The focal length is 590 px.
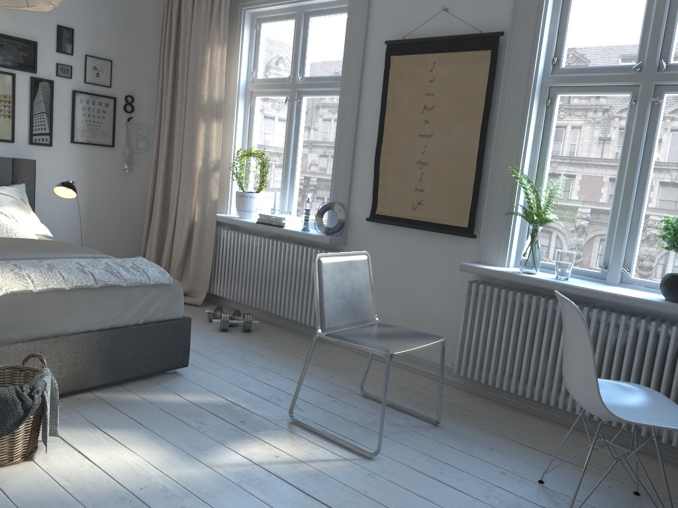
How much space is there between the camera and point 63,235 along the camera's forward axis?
15.8ft

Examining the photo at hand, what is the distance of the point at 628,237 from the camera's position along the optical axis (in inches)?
116

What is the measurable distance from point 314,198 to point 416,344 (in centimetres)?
201

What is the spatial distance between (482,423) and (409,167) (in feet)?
5.14

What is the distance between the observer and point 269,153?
15.2 ft

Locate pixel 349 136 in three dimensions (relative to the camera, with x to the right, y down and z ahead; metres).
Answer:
(0.07, -0.86, 3.93)

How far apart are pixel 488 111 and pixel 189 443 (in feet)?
7.59

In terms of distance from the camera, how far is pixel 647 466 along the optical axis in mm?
2675

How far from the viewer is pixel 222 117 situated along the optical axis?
14.7ft

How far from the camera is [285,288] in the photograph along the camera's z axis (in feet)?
13.9

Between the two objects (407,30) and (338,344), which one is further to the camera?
(338,344)

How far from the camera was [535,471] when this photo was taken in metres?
2.52

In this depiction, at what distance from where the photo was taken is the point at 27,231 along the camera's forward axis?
3856 millimetres

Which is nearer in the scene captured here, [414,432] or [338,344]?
[414,432]

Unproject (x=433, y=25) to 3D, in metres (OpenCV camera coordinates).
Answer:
(0.56, -1.43, 3.50)

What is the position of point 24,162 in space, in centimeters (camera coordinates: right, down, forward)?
(-232, -75, 432)

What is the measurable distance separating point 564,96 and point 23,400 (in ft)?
9.55

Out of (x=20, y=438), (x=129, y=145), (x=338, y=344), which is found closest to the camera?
(x=20, y=438)

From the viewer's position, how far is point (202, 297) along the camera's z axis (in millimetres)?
4722

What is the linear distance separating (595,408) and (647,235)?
4.20 ft

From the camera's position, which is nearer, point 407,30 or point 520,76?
point 520,76

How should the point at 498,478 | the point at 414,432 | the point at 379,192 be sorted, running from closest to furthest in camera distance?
the point at 498,478, the point at 414,432, the point at 379,192

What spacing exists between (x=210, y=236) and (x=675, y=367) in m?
3.29
